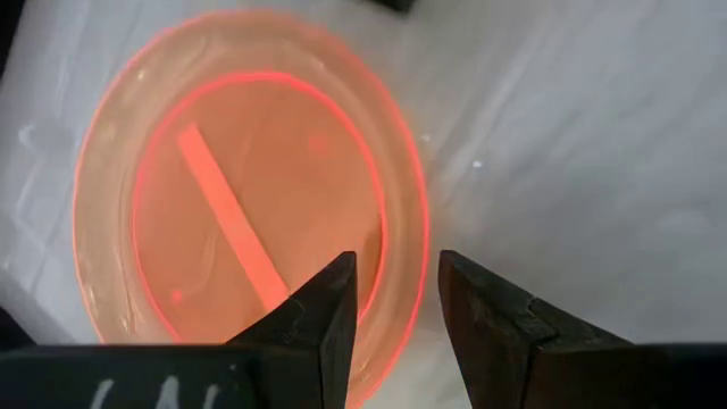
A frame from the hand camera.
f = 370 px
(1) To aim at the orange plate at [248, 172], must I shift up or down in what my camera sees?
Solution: up
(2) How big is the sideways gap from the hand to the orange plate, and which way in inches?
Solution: left: 2.4 inches
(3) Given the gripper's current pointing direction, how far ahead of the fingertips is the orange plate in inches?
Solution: 2.1 inches
